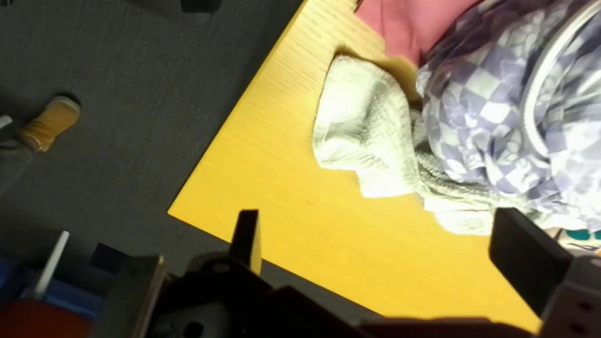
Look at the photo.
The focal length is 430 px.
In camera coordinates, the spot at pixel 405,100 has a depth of 13.9 in.
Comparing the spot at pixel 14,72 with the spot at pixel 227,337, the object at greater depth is the spot at pixel 14,72.
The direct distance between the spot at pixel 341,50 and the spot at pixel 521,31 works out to 6.3 in.
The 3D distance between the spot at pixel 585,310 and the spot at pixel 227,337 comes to 3.3 in.
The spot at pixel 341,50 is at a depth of 14.2 in.
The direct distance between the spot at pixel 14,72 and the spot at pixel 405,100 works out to 58.2 in.
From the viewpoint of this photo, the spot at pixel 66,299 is 82.8 in away.
